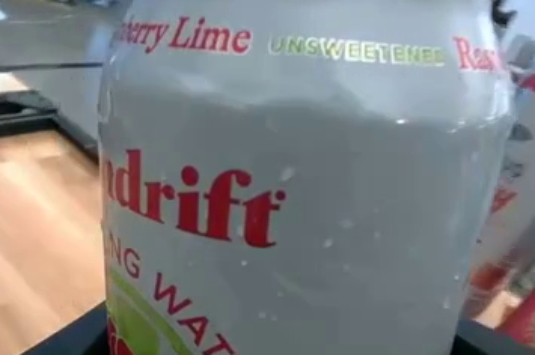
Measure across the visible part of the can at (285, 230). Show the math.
True size ≈ 5.5 cm
Edges: (104, 230), (478, 230)
Apparent size = 478 - 104 = 374 px
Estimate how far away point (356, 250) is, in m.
0.062
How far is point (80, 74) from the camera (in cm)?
294.4
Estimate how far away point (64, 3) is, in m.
3.980
